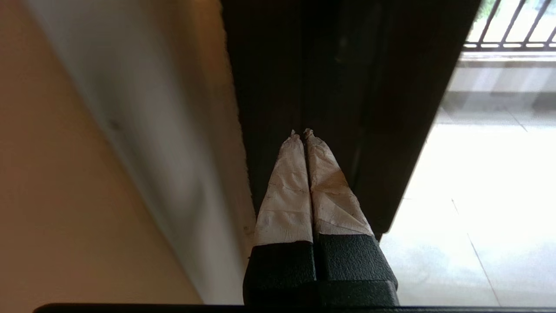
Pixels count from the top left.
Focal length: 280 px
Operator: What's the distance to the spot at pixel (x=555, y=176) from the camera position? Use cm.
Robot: The depth is 155.6 cm.
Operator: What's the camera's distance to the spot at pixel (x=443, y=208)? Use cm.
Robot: Maybe 142.4 cm.
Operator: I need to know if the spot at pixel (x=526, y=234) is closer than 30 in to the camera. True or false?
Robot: False.
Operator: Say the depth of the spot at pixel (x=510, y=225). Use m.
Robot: About 1.328 m.
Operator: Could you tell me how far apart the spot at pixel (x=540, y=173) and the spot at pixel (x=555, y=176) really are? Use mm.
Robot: My estimate is 69 mm.
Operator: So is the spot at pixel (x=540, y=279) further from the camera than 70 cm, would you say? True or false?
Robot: True.
